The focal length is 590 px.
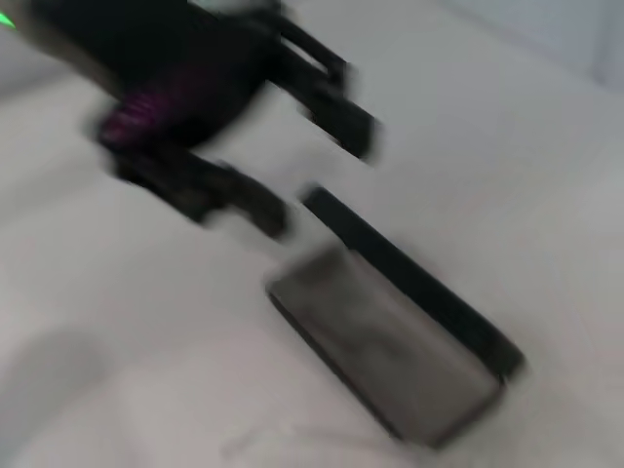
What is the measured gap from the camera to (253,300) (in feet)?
1.35

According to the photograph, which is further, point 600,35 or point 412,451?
point 600,35

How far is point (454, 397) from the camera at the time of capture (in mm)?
333

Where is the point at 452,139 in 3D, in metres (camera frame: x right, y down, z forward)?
(0.119, -0.084, 0.523)

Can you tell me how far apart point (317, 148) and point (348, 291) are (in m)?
0.19

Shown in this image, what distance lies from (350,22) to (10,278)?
0.49 metres

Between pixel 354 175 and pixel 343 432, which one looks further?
pixel 354 175

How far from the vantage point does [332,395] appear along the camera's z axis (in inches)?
13.77

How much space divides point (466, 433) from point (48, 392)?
25.9 centimetres

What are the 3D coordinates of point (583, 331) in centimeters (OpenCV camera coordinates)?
(16.0, 5.8, 36.0)

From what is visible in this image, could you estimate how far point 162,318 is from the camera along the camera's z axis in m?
0.41

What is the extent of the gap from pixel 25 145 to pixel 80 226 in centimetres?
17.6

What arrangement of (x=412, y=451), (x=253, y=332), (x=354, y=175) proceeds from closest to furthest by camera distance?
1. (x=412, y=451)
2. (x=253, y=332)
3. (x=354, y=175)

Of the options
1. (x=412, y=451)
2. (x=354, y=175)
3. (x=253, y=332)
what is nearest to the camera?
(x=412, y=451)

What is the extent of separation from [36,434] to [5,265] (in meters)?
0.17

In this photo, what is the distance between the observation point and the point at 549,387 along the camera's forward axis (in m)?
0.34

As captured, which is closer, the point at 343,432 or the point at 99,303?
the point at 343,432

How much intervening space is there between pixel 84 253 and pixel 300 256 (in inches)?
7.05

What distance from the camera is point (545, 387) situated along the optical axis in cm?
33.6

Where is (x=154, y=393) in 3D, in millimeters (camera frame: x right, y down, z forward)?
(-101, 98, 368)

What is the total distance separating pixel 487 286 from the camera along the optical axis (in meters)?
0.40

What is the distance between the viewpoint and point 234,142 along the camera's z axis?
0.57 metres

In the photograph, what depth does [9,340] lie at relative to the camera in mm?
418
